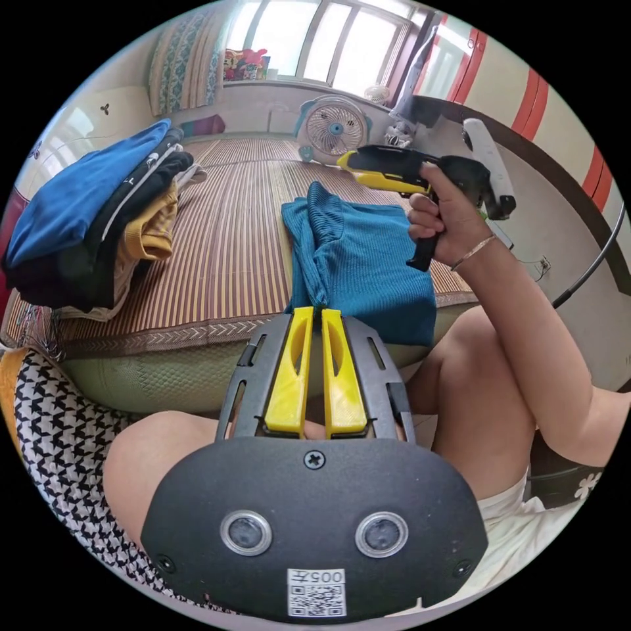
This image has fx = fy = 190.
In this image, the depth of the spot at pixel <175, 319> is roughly 216mm.
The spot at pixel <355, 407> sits 68mm from the camera.
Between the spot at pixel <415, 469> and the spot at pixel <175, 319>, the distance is 293mm.
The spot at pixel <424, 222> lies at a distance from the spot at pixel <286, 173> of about 530mm.
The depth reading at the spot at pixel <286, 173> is 486mm.
